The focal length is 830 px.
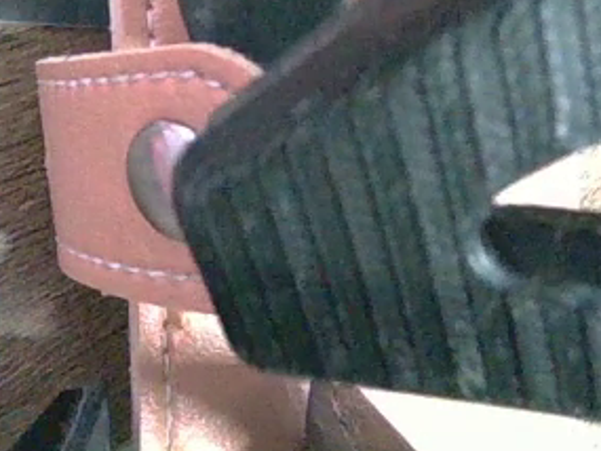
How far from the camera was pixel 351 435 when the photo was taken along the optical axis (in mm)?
81

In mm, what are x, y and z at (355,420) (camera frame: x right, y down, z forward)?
(5, 19, 84)

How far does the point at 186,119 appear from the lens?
0.067m

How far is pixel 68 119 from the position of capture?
0.244 ft

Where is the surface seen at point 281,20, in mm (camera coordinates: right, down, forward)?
(-2, -19, 75)

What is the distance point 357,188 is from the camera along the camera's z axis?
0.138 feet

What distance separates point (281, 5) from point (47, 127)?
2.6 centimetres

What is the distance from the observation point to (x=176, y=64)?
0.066 meters

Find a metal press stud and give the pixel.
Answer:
[154, 169]

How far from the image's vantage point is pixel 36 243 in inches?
3.61

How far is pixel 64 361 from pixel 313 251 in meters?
0.061

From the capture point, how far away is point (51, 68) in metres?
0.075

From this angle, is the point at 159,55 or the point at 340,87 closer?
the point at 340,87

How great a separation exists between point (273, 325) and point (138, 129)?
1.11 inches

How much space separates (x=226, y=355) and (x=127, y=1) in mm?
40

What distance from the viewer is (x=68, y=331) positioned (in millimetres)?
96
